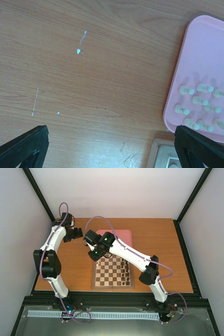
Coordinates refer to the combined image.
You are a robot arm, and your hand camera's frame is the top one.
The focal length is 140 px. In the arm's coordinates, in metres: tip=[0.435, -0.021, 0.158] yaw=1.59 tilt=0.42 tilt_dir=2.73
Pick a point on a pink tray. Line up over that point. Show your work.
Pink tray: pixel (199, 48)
Where the gripper would land: (96, 100)
Offset right in the image ≈ 0.195 m
Offset up in the image ≈ 0.092 m
Image right, in the arm's axes = (cos(yaw), sin(yaw)) = (cos(1.59), sin(1.59)) = (-0.019, 1.000)
Image up, in the arm's axes = (-sin(yaw), cos(yaw)) = (-1.000, -0.019)
Move = offset right · image right + offset up · image up = 0.195 · (-0.019, 1.000) + 0.092 · (-1.000, -0.019) = (-0.096, 0.193) m
Goal = tip + move = (0.435, -0.021) + (-0.096, 0.193) = (0.339, 0.172) m
Distance to move = √((-0.096)² + 0.193²) = 0.216 m
Lined up before moving (within 0.02 m)? 0.216 ≥ 0.02, so no
